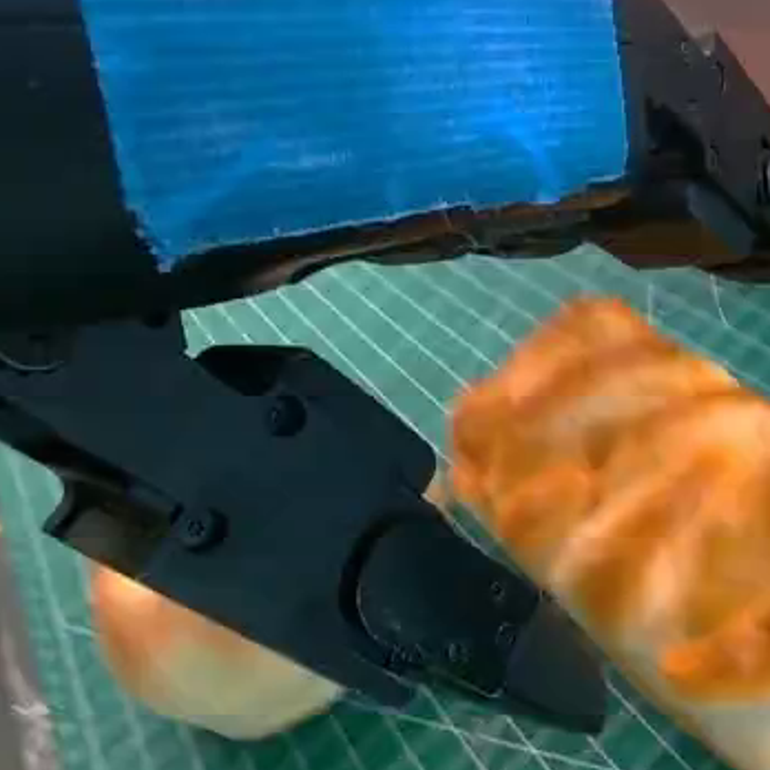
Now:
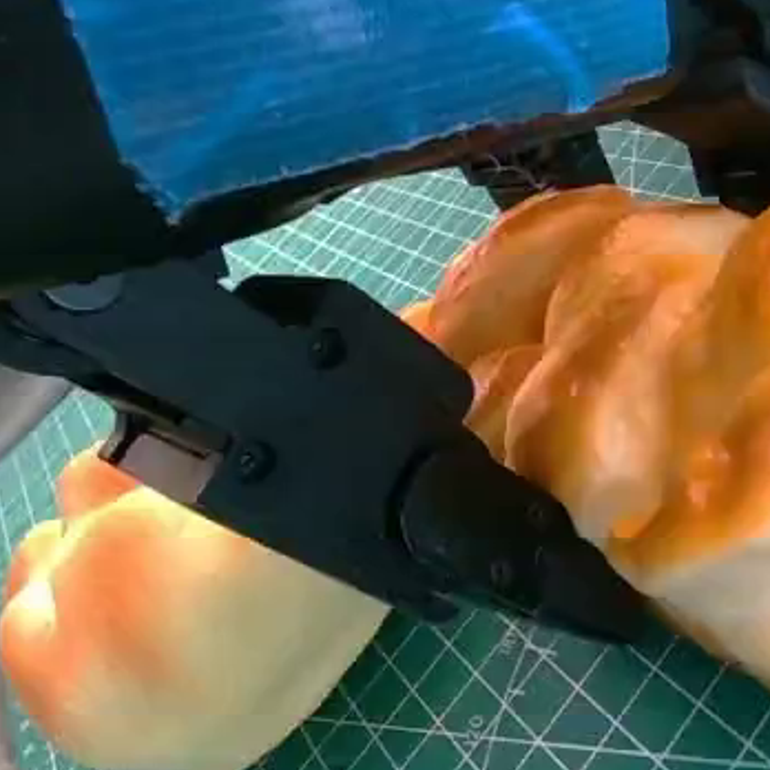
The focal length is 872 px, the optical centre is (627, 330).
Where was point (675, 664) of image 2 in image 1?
[648, 708]
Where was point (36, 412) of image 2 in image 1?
hidden
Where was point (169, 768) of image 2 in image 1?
[221, 724]
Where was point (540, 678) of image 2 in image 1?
hidden
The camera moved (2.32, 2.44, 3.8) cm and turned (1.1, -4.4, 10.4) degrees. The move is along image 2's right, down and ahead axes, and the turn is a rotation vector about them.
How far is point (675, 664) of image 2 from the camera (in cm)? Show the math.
Match in image 1: (648, 708)
Lens distortion: small
Corrected for the turn = (648, 708) rotated by (-1.1, 4.4, -10.4) degrees = (786, 715)
Shift in x = 786 - 675 = 111 px
Pixels from centre = 786 - 627 = 159 px
Depth = (focal length * move right - pixels from centre * move ahead) / shift = (872 * 2.32 - 159 * 3.8) / 111 = (2023.04 - 604.2) / 111 = 1418.84 / 111 = 12.8 cm
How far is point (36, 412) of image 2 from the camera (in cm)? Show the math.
Match in image 1: hidden, so can't triangulate
Estimated depth ~ 30.8 cm
